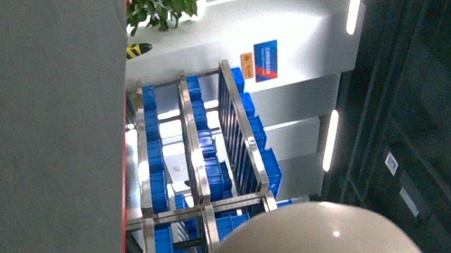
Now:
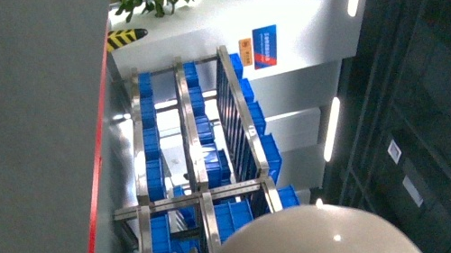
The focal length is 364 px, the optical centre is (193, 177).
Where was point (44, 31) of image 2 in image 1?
[85, 113]
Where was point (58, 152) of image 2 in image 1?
[99, 218]
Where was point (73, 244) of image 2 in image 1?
out of view
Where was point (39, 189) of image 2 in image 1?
out of view
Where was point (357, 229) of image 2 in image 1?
on the gripper
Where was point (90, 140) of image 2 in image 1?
[119, 196]
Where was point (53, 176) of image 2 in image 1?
[98, 240]
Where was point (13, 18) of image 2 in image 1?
[67, 115]
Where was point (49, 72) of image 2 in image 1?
[90, 148]
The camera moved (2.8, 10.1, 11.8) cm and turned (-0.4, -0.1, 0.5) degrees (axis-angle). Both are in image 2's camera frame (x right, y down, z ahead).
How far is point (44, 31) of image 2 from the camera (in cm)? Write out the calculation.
Same point in image 1: (85, 113)
Lens distortion: small
Corrected for the turn = (85, 113) rotated by (0.4, 0.1, -0.5) degrees = (85, 111)
Parallax in y = 111 - 31 = 80 px
Pixels from centre = 111 - 177 = -66 px
Depth = (focal length * move down - pixels from centre * move ahead) / parallax = (364 * 10.1 - (-66) * 11.8) / 80 = (3676.4 - (-778.8)) / 80 = 4455.2 / 80 = 55.7 cm
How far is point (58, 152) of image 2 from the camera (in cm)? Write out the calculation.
Same point in image 1: (99, 218)
Lens distortion: small
Corrected for the turn = (99, 218) rotated by (0.4, 0.1, -0.5) degrees = (100, 216)
Parallax in y = 216 - 152 = 64 px
Pixels from centre = 216 - 177 = 39 px
Depth = (focal length * move down - pixels from centre * move ahead) / parallax = (364 * 10.1 - 39 * 11.8) / 64 = (3676.4 - 460.2) / 64 = 3216.2 / 64 = 50.3 cm
